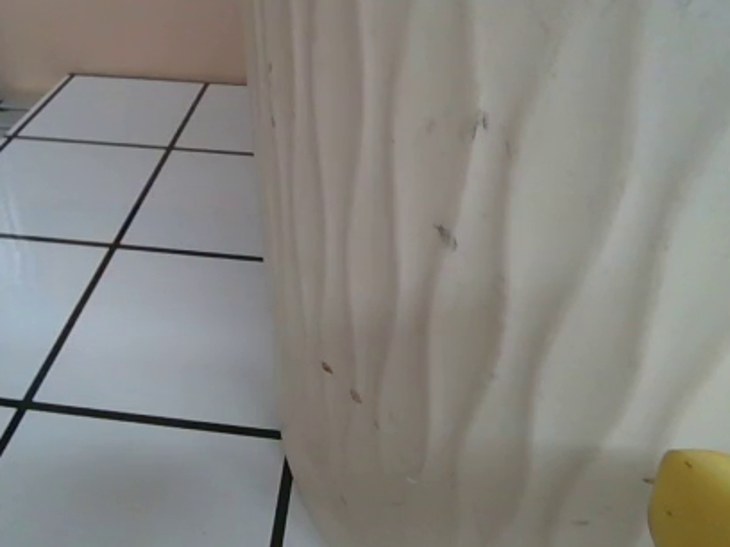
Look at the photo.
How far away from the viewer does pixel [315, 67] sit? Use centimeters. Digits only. 12
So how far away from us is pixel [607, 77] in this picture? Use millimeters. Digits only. 85
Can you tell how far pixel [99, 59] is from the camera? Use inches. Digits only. 19
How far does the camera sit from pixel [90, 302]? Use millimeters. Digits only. 297
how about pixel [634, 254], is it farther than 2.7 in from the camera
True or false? true
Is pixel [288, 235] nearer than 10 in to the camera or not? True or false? true
